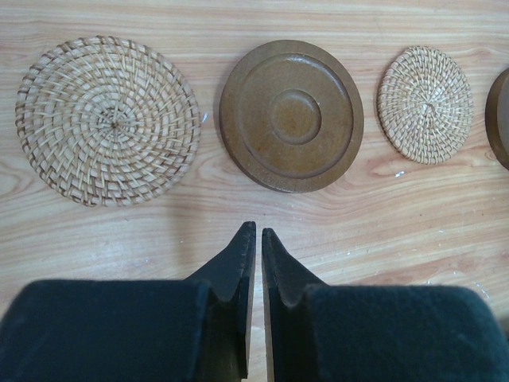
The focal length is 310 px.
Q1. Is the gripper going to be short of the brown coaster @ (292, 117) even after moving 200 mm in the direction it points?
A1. No.

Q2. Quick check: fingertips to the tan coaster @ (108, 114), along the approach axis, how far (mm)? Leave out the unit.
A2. 77

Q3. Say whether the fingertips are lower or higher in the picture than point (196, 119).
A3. Lower.

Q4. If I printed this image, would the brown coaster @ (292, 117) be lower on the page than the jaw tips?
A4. No.

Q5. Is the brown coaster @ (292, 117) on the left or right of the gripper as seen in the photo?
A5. right

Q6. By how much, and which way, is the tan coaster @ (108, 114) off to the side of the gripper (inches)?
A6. left 3.7

